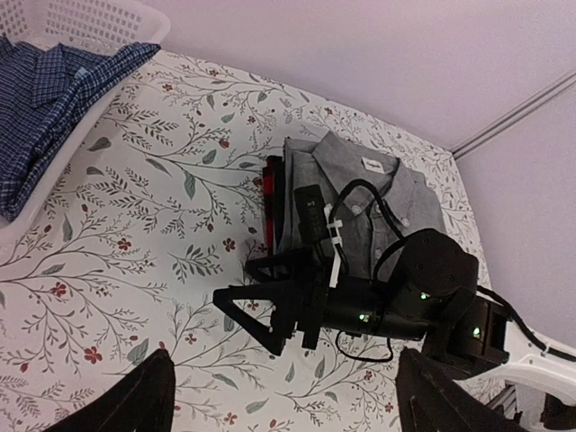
Determine the displacement, expressed in the gripper frame, that brings the fingertips to the dark blue checked shirt located at column 49, row 89. I need it in cm. Answer: 29.8 cm to the left / 10.3 cm up / 26.0 cm forward.
